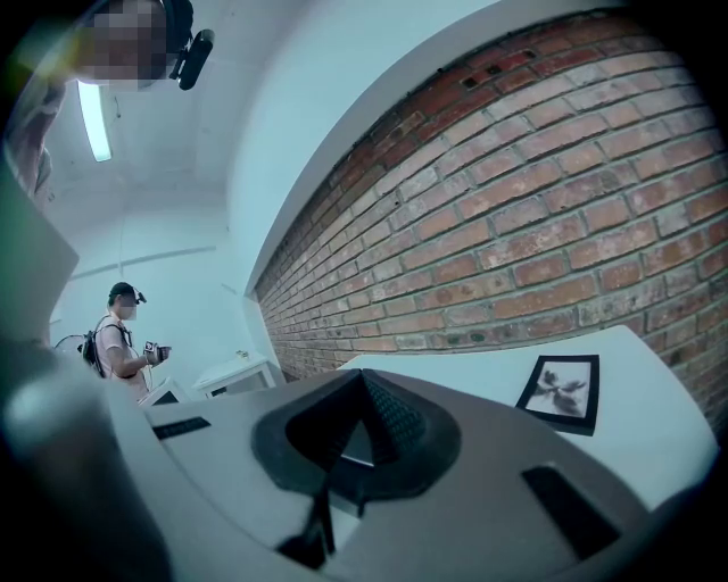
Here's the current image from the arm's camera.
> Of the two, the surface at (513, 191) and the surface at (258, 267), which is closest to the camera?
the surface at (513, 191)
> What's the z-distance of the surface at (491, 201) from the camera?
~28.7 cm
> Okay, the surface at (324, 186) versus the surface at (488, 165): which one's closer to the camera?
the surface at (488, 165)
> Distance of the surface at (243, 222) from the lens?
~114.4 cm
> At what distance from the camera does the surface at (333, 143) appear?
~41.4 cm
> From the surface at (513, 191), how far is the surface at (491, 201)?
~5.0 cm
